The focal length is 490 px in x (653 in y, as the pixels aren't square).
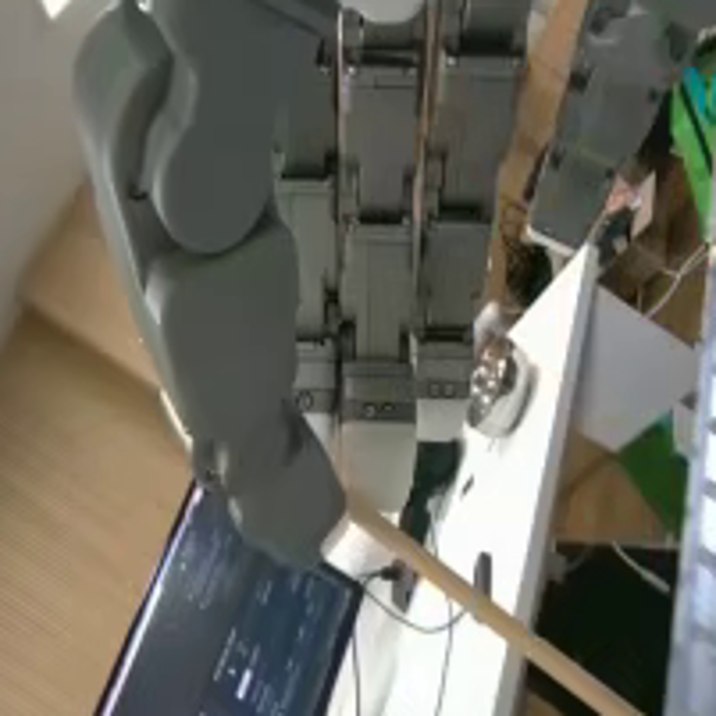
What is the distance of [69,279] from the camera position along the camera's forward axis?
2488 millimetres

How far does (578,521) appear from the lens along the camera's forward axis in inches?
74.46

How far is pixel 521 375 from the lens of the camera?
661 millimetres

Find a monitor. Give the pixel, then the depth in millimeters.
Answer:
[226,632], 786 millimeters

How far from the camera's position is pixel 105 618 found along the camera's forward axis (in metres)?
2.244

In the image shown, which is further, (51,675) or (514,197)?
(514,197)

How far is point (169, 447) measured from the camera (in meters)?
2.485

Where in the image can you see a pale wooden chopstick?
(528, 642)

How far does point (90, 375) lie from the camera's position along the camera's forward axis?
251.7 cm

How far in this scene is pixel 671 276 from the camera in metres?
1.773

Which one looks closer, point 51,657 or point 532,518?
point 532,518

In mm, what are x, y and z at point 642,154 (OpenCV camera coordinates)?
(1223, -657, 2062)

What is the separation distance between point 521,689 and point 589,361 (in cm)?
30.8

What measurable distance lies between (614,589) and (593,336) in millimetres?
344

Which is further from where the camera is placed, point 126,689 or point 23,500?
point 23,500

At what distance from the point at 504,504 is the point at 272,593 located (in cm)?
40.3

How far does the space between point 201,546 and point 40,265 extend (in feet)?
7.339

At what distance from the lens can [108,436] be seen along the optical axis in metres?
2.453

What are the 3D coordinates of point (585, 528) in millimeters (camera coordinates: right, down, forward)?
(859, 486, 1829)
